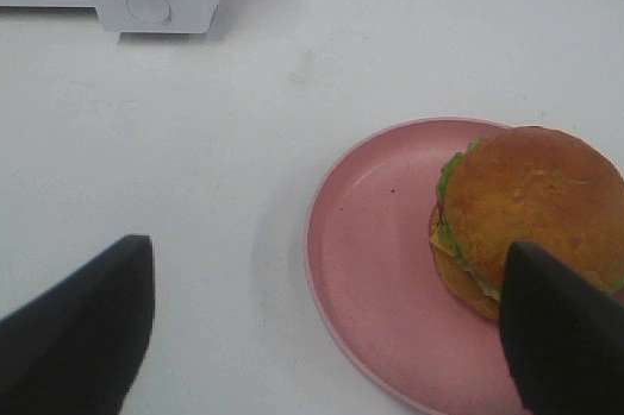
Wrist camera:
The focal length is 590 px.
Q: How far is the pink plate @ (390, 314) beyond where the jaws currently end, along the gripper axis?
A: 7.5 inches
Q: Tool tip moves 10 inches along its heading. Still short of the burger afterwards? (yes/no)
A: no
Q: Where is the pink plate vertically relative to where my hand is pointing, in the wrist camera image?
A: 6.3 inches down
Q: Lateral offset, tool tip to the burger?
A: 4.2 inches to the right
